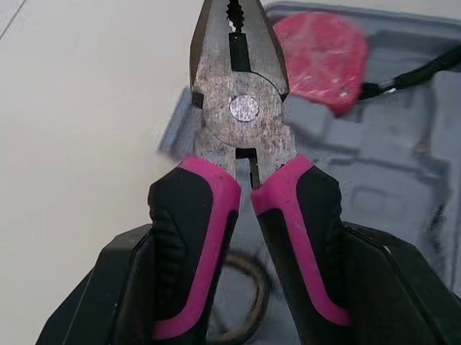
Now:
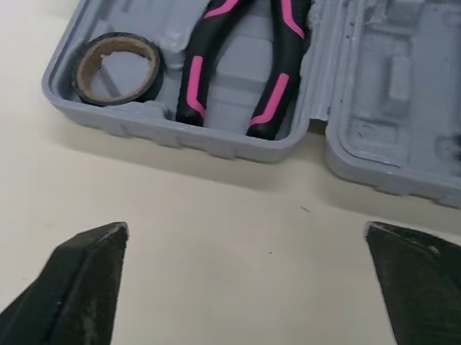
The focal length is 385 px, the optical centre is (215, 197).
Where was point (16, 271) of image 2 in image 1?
out of view
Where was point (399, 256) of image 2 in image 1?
on the gripper
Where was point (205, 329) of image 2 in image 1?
out of view
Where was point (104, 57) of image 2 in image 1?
hidden
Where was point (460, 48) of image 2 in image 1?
out of view
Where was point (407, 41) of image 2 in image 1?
out of view
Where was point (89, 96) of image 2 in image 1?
hidden
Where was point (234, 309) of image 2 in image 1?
out of view
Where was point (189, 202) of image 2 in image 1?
out of view
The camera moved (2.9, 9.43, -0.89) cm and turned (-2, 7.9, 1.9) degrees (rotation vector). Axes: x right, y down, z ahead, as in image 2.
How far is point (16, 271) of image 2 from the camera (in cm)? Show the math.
Same point in image 1: out of view, so can't triangulate
Depth ≈ 15.6 cm
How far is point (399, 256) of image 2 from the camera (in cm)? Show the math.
Same point in image 1: it moves with the camera, so can't triangulate
Depth ≈ 8.5 cm
